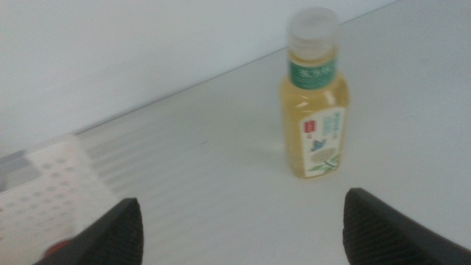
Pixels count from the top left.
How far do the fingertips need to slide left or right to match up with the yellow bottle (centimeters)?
Right: 6.5 centimeters.
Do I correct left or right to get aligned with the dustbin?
Left.
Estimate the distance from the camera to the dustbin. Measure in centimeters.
37.2 centimeters.
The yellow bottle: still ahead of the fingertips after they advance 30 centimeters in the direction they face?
No.
